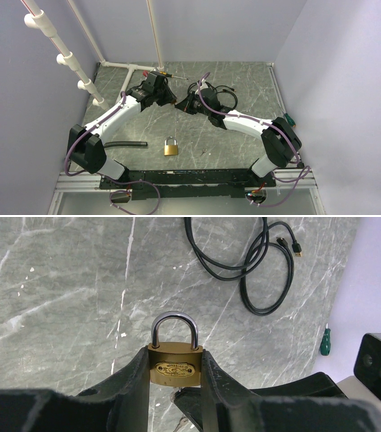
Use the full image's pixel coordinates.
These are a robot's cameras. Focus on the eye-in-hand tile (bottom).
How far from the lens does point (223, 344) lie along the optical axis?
1.337ft

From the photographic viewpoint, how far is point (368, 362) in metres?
0.17

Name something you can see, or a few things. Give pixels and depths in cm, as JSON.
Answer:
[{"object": "brass padlock", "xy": [175, 368], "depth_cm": 13.8}]

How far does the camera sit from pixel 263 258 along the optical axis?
0.41 m

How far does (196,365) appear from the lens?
13.8 cm

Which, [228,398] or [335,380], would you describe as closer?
[228,398]

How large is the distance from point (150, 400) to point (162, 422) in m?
0.06

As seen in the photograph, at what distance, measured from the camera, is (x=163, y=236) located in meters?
0.29

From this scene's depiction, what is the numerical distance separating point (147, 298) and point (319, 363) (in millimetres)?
618

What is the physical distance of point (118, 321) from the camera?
288 mm

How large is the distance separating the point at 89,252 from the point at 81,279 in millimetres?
33

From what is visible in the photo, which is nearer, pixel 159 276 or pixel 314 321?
pixel 159 276

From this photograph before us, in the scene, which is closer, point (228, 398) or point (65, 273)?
point (228, 398)

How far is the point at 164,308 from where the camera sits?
32.0 cm

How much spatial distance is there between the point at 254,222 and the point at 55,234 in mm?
311

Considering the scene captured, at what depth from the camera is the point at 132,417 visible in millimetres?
84

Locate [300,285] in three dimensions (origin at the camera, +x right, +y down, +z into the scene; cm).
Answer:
(26.0, -9.3, 50.0)

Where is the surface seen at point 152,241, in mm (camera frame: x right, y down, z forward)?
(-51, -113, 287)
